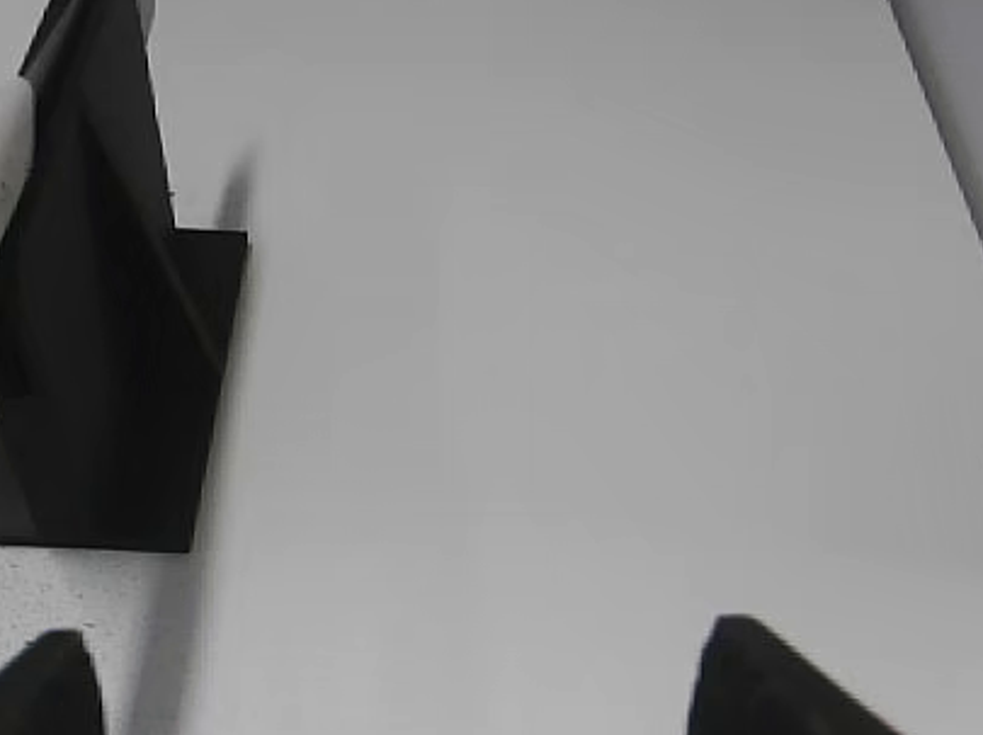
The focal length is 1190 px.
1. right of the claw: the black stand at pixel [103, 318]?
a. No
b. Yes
a
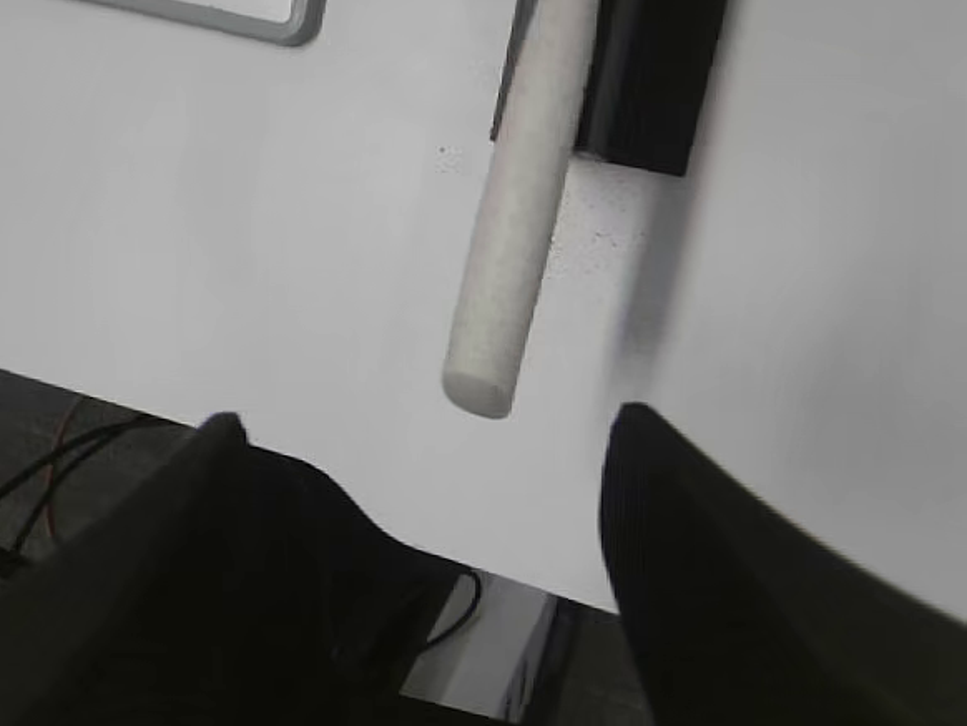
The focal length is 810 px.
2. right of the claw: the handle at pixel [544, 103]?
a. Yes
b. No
a
